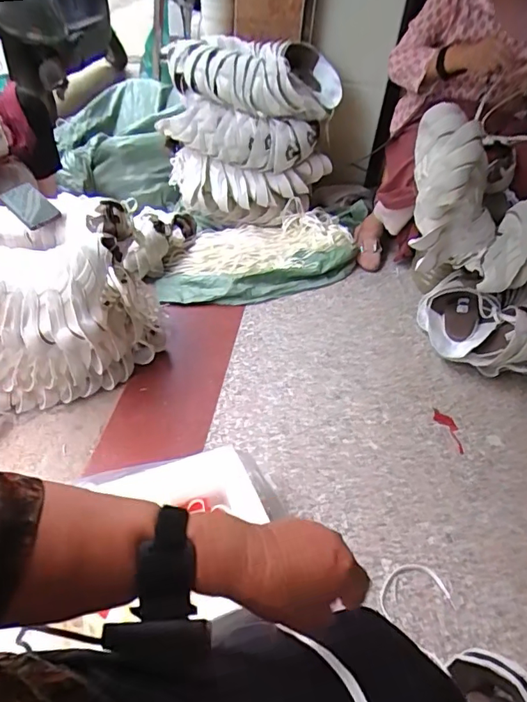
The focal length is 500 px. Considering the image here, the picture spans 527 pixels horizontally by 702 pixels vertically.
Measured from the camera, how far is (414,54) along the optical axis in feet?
4.041

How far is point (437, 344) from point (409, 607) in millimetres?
651

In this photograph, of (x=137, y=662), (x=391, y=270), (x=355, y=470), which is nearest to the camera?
(x=137, y=662)

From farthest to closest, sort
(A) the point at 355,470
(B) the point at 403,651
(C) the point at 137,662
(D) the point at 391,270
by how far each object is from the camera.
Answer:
(D) the point at 391,270, (A) the point at 355,470, (B) the point at 403,651, (C) the point at 137,662

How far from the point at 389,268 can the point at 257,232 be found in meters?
0.426

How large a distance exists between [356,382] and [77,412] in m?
0.651

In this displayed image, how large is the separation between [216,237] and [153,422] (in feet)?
2.231

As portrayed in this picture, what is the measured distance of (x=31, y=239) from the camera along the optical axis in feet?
3.632

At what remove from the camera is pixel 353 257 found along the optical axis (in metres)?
1.507

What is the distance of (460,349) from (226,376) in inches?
22.93

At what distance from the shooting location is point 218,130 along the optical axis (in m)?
1.362

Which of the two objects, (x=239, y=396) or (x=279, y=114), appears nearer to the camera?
(x=239, y=396)

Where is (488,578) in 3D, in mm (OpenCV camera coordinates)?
(397, 402, 876)

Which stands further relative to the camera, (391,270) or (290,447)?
(391,270)

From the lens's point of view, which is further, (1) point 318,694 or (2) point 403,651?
(2) point 403,651

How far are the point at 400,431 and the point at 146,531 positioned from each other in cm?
85.6

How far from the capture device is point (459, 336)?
1256 millimetres

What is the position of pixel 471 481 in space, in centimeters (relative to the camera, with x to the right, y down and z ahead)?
(42.7, 26.7, 101.8)

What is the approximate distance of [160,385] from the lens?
3.840 ft

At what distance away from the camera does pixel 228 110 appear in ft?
4.336

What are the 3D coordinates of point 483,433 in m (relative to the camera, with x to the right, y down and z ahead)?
(0.493, 0.184, 1.110)

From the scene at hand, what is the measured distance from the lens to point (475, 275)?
122.1cm

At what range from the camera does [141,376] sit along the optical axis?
1169 mm
